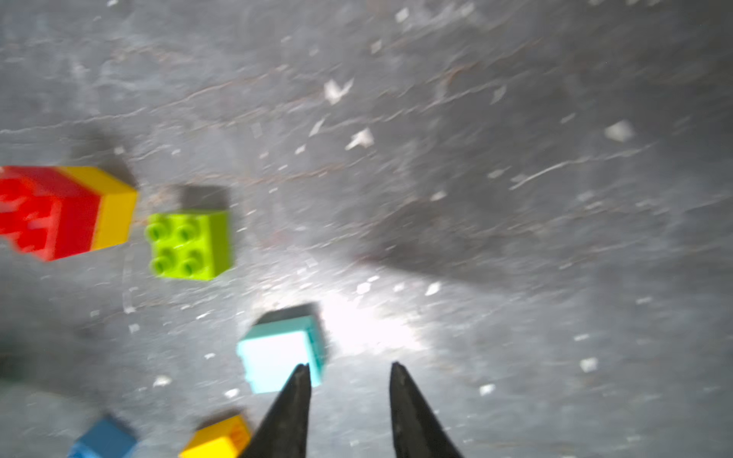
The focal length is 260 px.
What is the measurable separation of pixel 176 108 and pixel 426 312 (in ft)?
0.553

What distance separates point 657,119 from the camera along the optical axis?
0.107 m

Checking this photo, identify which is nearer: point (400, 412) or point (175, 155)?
point (400, 412)

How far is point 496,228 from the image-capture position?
12.5cm

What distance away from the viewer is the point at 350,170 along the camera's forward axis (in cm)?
13.0

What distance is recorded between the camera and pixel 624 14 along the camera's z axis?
0.103 m

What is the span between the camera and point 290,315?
0.151 metres

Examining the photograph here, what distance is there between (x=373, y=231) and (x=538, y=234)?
0.260ft

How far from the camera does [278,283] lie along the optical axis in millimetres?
148

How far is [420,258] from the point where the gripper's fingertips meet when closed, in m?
0.063

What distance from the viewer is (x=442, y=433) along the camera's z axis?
0.064 meters

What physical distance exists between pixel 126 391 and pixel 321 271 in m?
0.172

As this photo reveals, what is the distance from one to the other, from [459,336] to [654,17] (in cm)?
15.0

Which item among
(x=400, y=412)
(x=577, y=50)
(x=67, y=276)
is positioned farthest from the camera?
(x=67, y=276)

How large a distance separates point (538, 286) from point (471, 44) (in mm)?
111

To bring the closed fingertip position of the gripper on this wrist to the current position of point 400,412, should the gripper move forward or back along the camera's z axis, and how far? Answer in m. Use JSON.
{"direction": "back", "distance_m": 0.025}

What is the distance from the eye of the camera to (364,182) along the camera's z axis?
0.427ft

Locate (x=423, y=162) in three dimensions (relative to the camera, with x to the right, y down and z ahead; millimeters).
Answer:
(34, -30, 124)

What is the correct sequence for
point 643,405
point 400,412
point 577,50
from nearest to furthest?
point 400,412 < point 577,50 < point 643,405

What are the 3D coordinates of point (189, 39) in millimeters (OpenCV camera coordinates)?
(-82, -89, 129)

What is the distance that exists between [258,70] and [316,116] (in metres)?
0.036

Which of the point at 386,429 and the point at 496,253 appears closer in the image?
the point at 496,253

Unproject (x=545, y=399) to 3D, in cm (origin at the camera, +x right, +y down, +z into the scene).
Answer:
(10.4, 8.5, 13.8)

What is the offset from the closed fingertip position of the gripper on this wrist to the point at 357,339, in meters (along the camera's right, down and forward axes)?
(0.002, 0.008, 0.052)

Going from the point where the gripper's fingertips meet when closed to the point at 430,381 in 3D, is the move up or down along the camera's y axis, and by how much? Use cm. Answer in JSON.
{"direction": "down", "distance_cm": 3.0}

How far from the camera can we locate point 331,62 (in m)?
0.121

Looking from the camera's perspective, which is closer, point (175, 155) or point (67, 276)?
point (175, 155)
